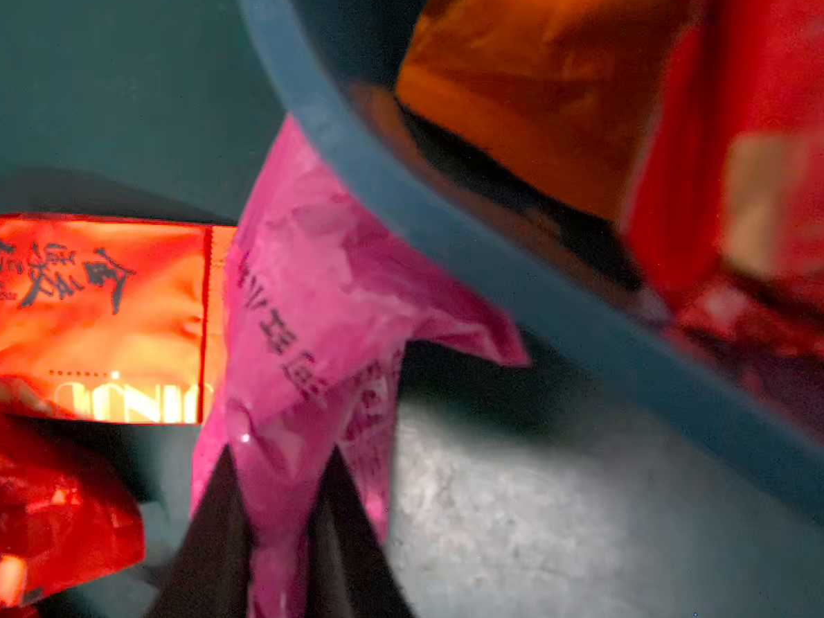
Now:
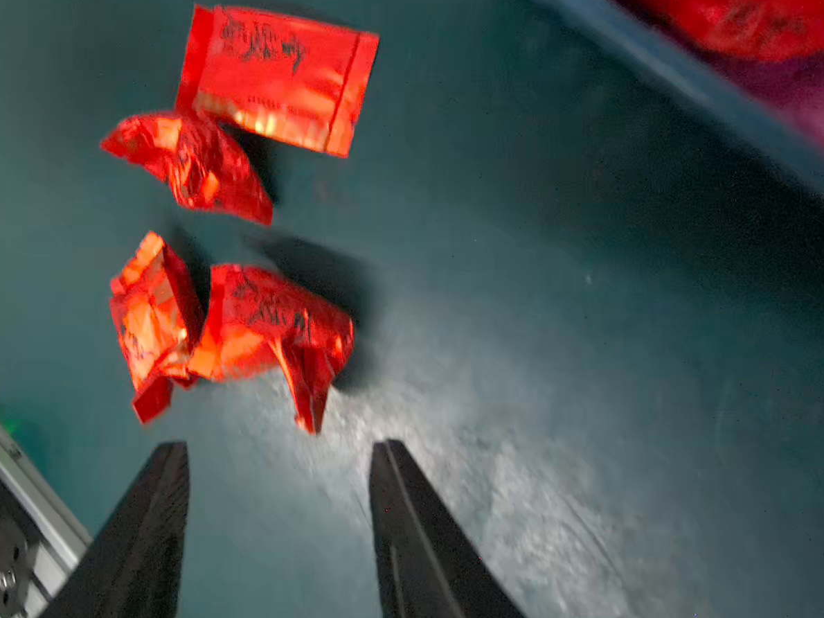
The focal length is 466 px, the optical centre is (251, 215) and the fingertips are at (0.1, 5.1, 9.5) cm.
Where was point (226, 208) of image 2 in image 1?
[49, 590]
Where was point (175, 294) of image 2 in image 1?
out of view
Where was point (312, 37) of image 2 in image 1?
[133, 248]
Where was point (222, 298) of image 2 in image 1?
out of view
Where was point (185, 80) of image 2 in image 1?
out of view
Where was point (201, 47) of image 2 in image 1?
out of view
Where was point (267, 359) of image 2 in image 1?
out of view
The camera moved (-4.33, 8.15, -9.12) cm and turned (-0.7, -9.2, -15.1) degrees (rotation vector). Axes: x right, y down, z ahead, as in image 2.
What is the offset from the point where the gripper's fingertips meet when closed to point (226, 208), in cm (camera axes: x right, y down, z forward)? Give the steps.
In image 1: (49, 590)
Lens distortion: small
With the camera's turn undone = (49, 590) rotated by (0.7, 9.2, 15.1) degrees = (52, 505)
Parallax in y = 505 - 208 = 297 px
Pixels from centre = 505 - 215 = 290 px
Depth = (focal length · move down - pixels from centre · move ahead) / parallax = (466 · 8.15 - 290 · (-9.12)) / 297 = (3797.9 - (-2644.8)) / 297 = 6442.7 / 297 = 21.7 cm
Right of the camera = (x - centre x) · depth / focal length = (226 - 251) · 21.7 / 466 = -1.2 cm
Down from the camera = (y - centre y) · depth / focal length = (208 - 215) · 21.7 / 466 = -0.3 cm
Offset = (right, down, depth) - fingertips = (-1.2, -0.3, 21.7) - (0.1, 5.1, 9.5) = (-1.3, -5.4, 12.2) cm
If I closed now, would that point be between the fingertips? no
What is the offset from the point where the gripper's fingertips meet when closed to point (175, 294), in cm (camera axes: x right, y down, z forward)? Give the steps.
In image 1: out of view, so can't triangulate
Estimated depth ≈ 24.6 cm
Right of the camera ≈ -4.0 cm
Down from the camera ≈ 3.9 cm
Offset = (right, down, depth) - fingertips = (-4.0, 3.9, 24.6) - (0.1, 5.1, 9.5) = (-4.1, -1.2, 15.1) cm
If I closed now, would that point be between the fingertips? no
